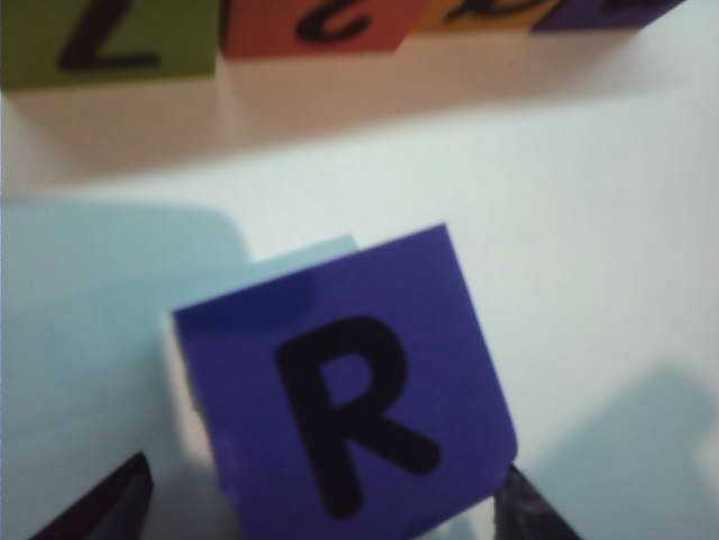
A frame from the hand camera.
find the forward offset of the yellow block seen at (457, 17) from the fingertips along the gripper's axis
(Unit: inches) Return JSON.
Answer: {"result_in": 4.2}
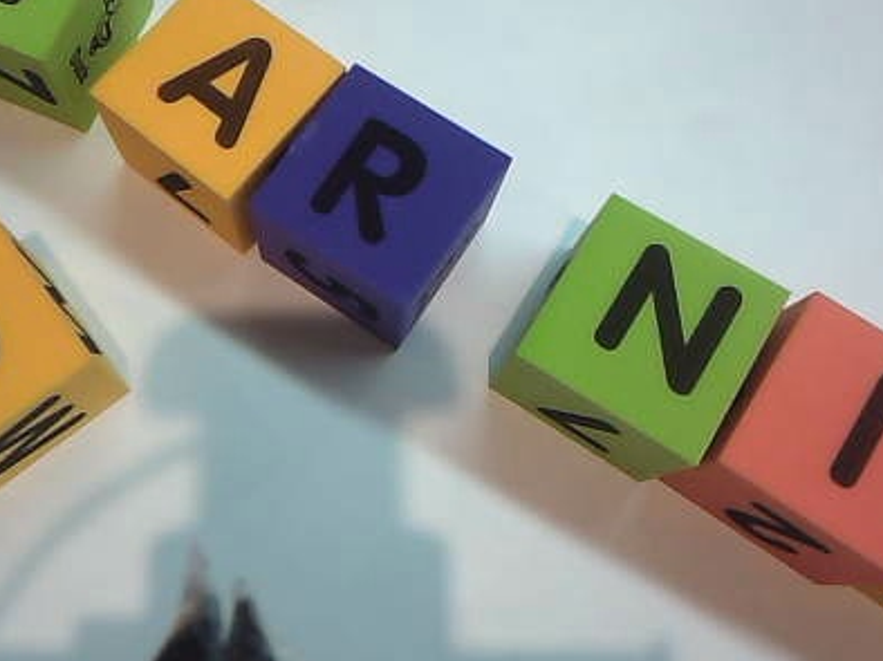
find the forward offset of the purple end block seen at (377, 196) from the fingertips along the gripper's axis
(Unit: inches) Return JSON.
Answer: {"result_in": 6.6}
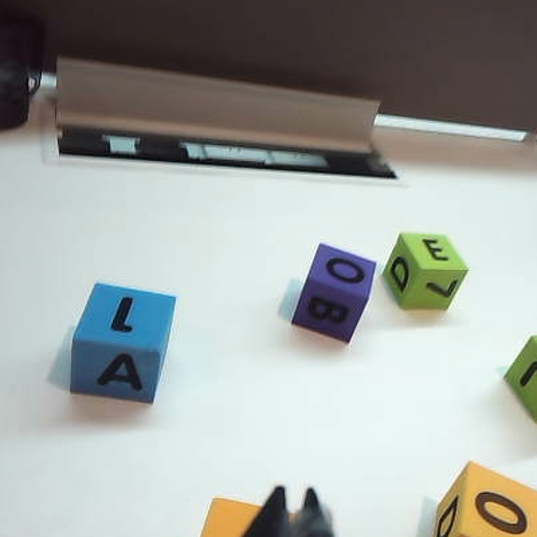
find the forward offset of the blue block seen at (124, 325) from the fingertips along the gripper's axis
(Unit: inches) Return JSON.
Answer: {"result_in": 9.5}
